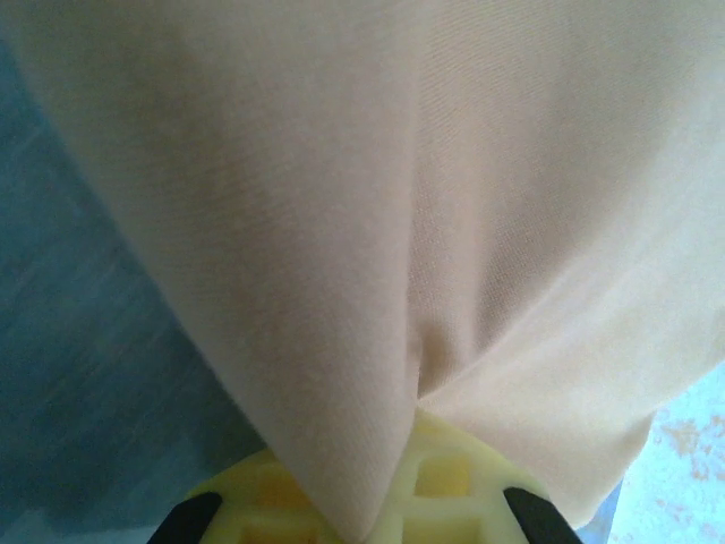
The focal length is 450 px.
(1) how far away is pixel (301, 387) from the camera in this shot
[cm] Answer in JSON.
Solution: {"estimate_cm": 6.4}
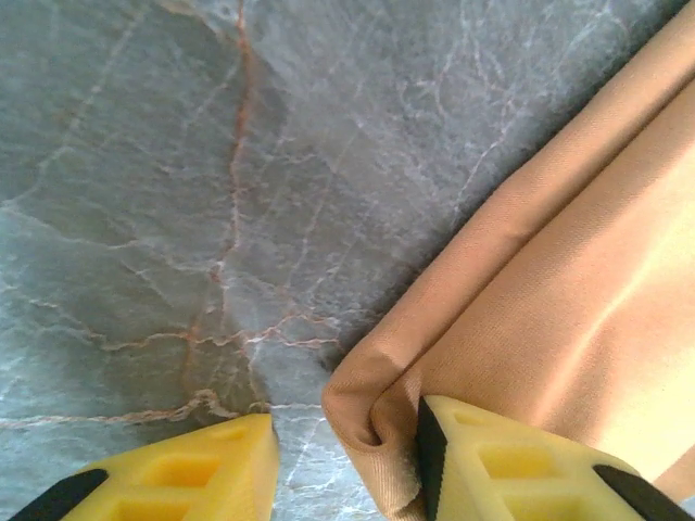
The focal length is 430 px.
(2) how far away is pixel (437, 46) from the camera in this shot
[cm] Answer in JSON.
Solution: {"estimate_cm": 6.3}
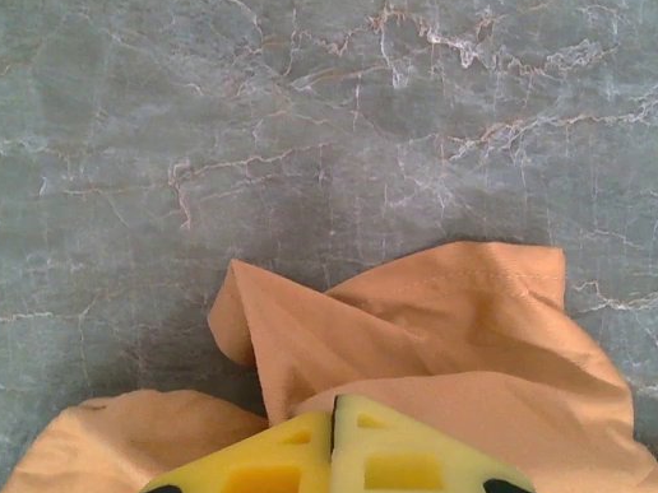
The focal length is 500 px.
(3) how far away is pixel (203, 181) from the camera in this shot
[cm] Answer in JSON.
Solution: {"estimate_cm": 17.0}
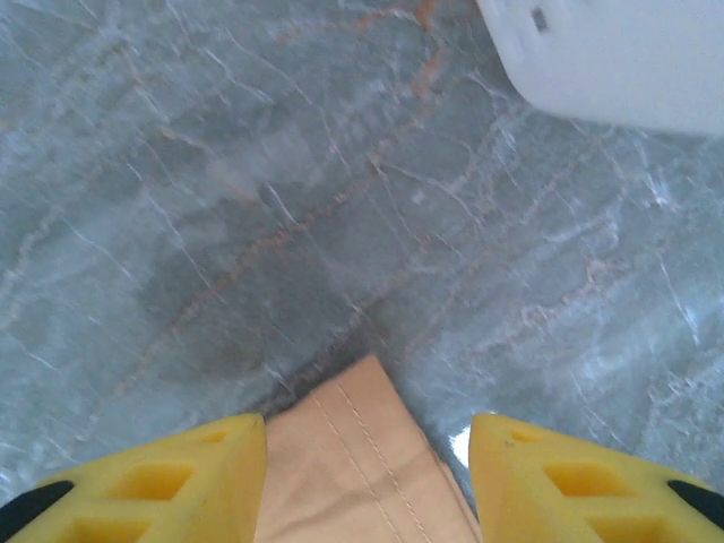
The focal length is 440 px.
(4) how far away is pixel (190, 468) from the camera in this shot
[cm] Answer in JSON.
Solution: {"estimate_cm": 7.0}
